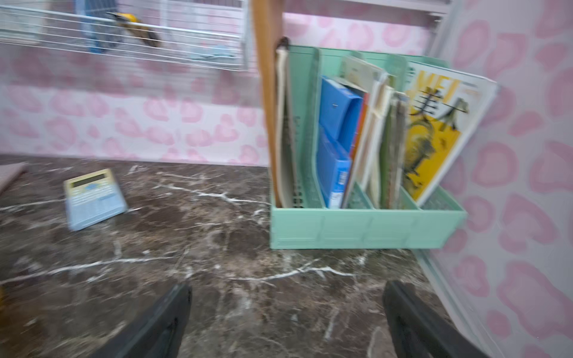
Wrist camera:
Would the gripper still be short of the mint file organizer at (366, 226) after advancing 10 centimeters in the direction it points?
yes
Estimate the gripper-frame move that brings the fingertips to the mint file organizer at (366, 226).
right 135 millimeters; down 128 millimeters; forward 207 millimeters
